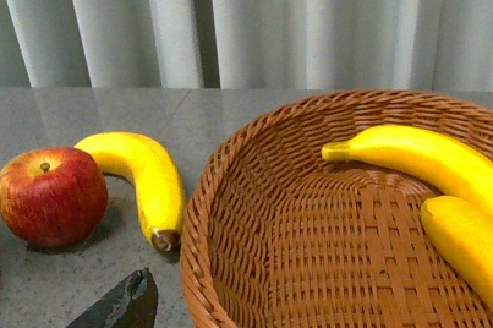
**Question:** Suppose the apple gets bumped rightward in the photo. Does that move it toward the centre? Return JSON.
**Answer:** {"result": "yes"}

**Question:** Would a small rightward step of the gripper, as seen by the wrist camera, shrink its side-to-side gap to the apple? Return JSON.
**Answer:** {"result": "no"}

